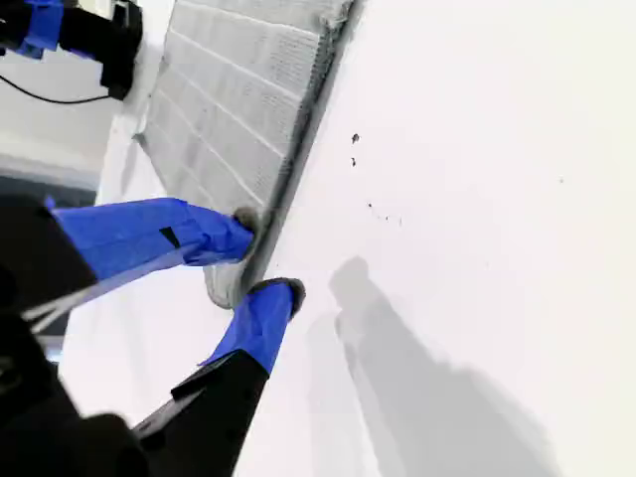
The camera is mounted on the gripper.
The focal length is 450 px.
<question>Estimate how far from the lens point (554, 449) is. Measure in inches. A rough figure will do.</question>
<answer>4 inches</answer>
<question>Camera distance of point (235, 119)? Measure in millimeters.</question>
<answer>264 millimeters</answer>
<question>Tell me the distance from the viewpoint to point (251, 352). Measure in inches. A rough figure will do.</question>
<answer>4 inches</answer>
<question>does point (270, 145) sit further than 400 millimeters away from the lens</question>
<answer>no</answer>
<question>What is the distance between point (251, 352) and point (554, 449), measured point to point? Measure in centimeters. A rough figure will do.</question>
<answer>7 centimeters</answer>
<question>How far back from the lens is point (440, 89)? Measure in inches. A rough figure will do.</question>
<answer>6 inches</answer>
